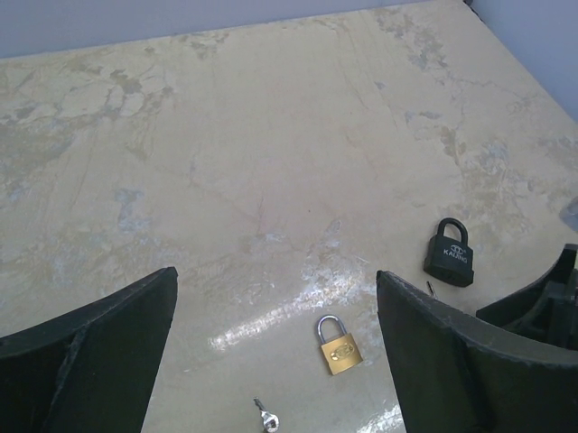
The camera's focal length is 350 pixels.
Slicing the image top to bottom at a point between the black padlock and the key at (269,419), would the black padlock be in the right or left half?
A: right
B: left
A: right
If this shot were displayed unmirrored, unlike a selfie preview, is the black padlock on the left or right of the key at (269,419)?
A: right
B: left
A: right
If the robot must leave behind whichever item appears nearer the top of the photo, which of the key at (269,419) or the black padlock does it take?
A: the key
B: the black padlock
A: the key
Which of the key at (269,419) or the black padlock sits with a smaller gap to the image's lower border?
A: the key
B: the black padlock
A: the key
